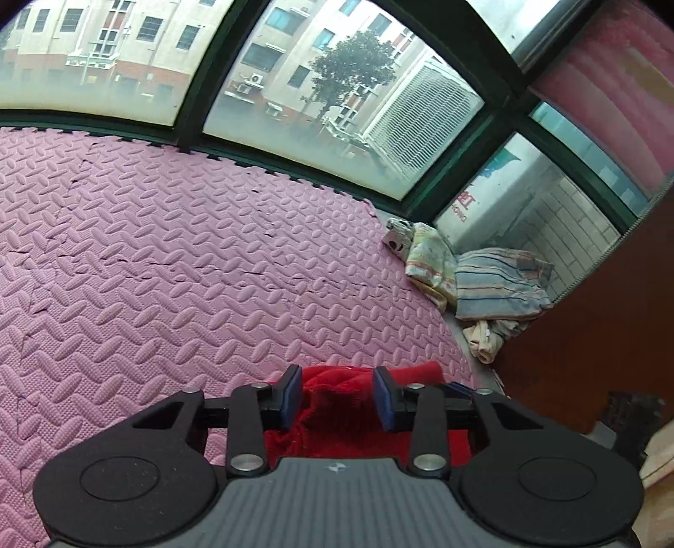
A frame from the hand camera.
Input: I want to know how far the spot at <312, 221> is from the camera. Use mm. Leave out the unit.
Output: 531
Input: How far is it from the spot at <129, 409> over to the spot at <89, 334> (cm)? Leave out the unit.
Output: 7.7
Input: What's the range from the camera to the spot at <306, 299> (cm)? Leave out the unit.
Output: 39.5
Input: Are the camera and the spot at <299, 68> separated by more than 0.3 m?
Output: Yes
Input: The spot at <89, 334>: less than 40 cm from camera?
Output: Yes
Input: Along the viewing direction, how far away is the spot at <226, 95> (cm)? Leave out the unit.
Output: 45.7
